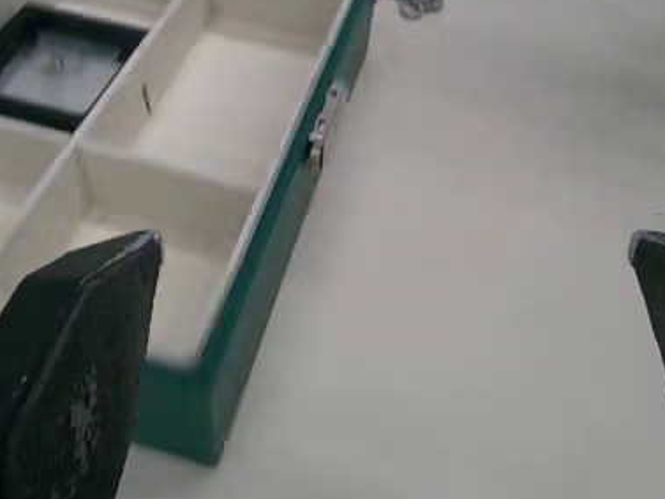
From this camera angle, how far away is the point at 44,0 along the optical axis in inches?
12.99

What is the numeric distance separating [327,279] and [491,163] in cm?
10.0

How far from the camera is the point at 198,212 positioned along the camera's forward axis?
0.253 metres

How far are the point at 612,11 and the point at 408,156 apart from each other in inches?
7.37

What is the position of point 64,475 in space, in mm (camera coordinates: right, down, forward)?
(-26, 21, 68)

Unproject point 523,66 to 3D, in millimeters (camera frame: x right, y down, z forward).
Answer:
(100, -96, 355)

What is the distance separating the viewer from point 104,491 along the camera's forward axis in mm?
79

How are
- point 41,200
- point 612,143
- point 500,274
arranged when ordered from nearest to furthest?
point 41,200 → point 500,274 → point 612,143

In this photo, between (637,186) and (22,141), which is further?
(637,186)

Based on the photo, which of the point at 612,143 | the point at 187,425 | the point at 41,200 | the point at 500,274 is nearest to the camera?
the point at 187,425

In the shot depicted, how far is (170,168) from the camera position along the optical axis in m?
0.240

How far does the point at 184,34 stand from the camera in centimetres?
31.3

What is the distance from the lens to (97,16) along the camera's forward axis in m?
0.342

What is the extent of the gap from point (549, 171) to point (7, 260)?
22.4 cm

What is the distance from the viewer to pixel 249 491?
0.713ft

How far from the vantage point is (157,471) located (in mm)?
217

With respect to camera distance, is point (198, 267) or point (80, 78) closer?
point (198, 267)

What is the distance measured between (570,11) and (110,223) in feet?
0.944

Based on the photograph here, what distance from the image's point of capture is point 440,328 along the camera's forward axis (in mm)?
257

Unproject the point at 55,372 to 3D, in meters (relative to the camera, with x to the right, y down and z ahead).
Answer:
(-0.026, 0.012, 0.066)

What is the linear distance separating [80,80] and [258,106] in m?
0.079

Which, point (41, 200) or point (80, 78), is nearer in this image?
point (41, 200)

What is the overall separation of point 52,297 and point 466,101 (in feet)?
0.946
